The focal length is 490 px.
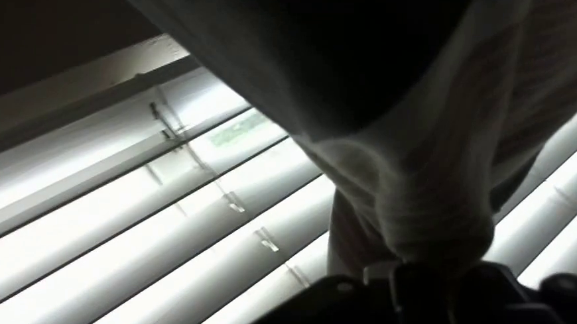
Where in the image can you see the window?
(74, 293)

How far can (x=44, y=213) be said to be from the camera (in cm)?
38.6

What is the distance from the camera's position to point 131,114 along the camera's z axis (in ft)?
1.353

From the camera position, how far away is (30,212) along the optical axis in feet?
1.264

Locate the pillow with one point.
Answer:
[440,195]

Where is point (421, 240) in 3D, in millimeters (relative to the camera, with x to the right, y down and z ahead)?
(34, 20, 120)

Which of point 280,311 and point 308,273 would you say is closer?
point 280,311

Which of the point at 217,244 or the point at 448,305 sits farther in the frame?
the point at 217,244

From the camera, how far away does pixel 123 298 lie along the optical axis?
14.24 inches

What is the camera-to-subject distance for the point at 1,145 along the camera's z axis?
373 mm

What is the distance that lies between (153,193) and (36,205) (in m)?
0.084

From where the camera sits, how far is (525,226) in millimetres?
453

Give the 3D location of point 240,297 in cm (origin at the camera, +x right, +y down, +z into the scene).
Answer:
(-3.7, 10.5, 37.5)

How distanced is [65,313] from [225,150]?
0.173 meters

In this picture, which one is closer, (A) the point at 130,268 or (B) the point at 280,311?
(B) the point at 280,311

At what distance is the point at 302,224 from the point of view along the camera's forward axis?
40.7 centimetres

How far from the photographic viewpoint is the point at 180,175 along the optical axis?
414 millimetres

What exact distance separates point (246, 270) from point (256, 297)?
0.022 meters

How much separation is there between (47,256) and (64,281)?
0.023m
